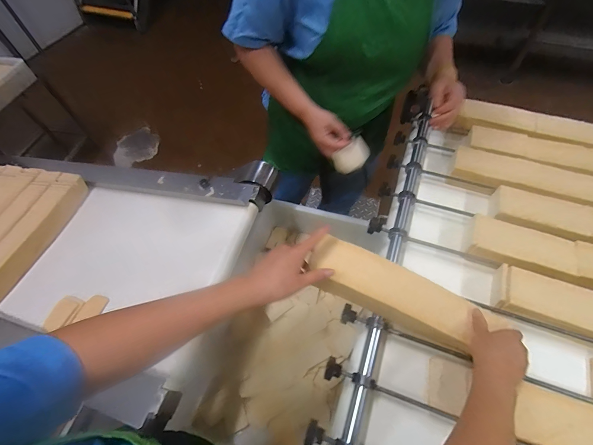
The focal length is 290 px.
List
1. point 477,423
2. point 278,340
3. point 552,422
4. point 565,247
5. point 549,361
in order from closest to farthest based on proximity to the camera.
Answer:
point 477,423
point 552,422
point 549,361
point 565,247
point 278,340

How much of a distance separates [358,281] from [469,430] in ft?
0.70

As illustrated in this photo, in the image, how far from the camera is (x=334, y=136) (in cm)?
70.0

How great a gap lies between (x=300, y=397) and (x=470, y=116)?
0.86 m

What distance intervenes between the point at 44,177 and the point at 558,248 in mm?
1275

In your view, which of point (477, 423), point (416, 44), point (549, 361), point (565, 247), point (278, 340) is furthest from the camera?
point (278, 340)

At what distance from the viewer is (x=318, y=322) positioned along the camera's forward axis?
827 millimetres

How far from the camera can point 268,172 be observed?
31.64 inches

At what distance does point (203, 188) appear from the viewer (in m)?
0.77

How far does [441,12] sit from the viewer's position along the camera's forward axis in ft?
2.33

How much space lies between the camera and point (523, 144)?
0.69 meters

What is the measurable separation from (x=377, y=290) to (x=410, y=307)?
56 mm

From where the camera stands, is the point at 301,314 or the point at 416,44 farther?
the point at 301,314

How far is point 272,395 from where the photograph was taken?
74.3 cm

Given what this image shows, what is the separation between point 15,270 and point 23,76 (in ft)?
4.84

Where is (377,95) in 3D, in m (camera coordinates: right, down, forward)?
(0.201, -0.317, 0.724)

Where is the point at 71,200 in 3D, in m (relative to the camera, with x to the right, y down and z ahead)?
(-0.614, -0.060, 0.792)

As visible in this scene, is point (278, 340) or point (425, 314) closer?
point (425, 314)

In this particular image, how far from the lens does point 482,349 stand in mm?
409

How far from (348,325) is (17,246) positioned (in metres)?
0.89

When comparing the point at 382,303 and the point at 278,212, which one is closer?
the point at 382,303

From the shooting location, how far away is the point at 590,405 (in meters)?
0.42

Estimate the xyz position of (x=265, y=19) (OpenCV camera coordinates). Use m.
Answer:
(-0.065, -0.433, 0.618)
